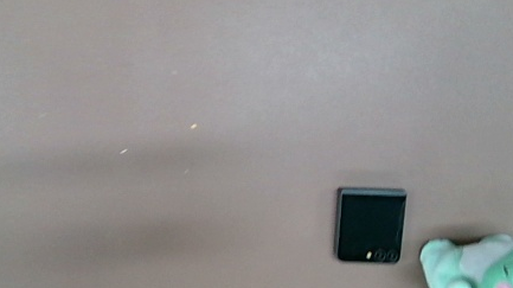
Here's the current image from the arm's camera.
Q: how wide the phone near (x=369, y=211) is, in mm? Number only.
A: 72
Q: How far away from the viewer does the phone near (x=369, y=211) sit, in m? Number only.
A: 0.501
